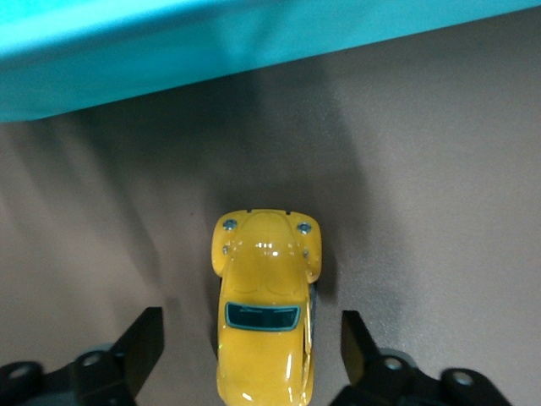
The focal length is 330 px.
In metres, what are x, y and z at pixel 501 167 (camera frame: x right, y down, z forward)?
(0.104, -0.018, 0.147)

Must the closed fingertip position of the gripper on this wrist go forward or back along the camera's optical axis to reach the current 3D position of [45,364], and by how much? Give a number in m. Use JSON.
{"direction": "forward", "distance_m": 0.022}

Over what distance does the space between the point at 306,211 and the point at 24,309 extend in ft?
0.54

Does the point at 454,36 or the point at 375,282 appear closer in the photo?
the point at 454,36

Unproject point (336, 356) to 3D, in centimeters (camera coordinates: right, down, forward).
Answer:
(3.4, 8.0, 17.4)

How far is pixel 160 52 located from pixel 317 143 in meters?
0.08

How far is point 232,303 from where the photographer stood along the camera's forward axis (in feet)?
0.45

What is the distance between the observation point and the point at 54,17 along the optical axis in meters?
0.07

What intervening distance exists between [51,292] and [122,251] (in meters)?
0.05

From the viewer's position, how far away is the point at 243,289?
138mm

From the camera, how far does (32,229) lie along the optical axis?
16.8 cm

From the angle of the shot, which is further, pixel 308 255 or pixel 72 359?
pixel 72 359

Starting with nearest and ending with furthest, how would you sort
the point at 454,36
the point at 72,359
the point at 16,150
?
the point at 454,36, the point at 16,150, the point at 72,359

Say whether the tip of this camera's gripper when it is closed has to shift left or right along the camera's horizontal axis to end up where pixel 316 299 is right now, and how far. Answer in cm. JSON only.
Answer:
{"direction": "right", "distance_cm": 3.2}

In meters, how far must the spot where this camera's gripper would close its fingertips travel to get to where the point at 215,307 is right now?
0.02

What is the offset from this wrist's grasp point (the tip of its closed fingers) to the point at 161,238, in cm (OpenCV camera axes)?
(-4.6, -4.6, 0.1)

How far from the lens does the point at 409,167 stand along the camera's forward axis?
0.15m

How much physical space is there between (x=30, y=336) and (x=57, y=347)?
0.02 meters

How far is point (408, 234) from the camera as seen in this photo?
6.17 inches

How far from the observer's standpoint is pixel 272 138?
150 millimetres

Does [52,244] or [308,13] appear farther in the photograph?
[52,244]

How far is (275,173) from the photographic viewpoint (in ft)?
0.51

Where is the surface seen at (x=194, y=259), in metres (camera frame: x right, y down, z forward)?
(-0.040, 0.027, 0.166)

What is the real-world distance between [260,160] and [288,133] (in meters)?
0.02

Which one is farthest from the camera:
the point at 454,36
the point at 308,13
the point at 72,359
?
the point at 72,359

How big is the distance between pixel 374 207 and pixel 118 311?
14.4 cm

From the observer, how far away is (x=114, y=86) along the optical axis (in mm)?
121
